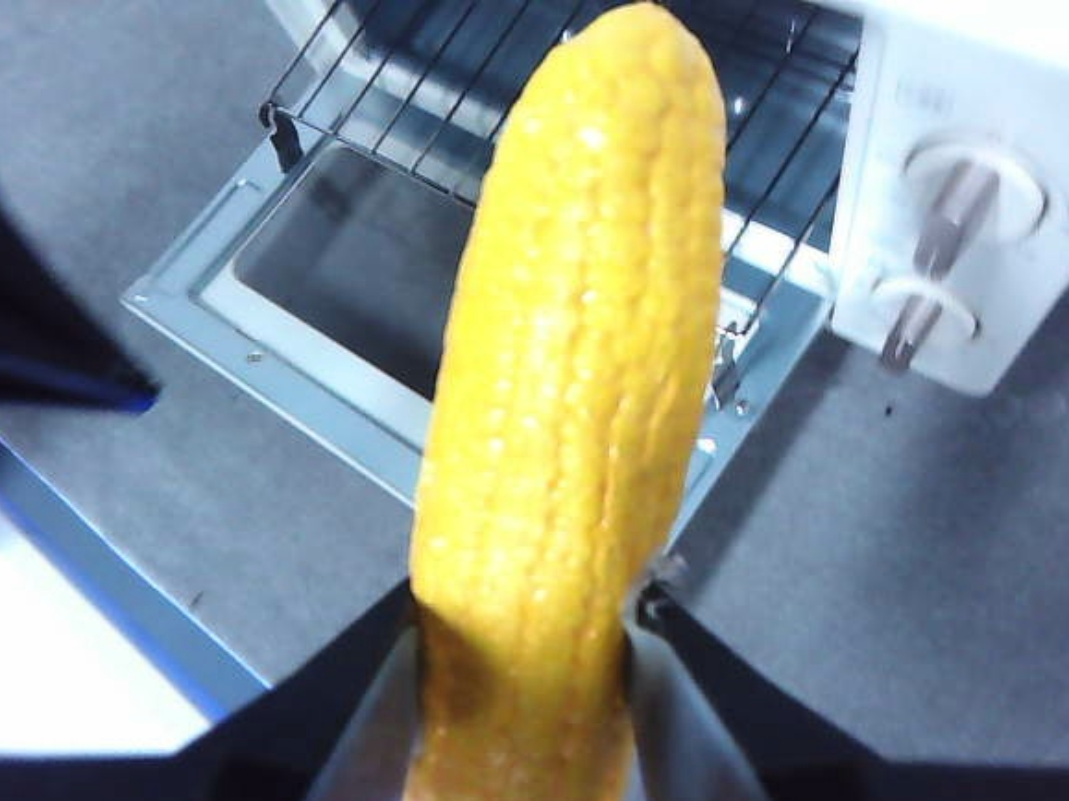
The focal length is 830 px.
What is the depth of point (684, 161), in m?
0.107
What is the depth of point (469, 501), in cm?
11.2
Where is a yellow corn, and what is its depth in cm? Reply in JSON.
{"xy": [575, 388], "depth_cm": 10.7}
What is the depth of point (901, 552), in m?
0.342
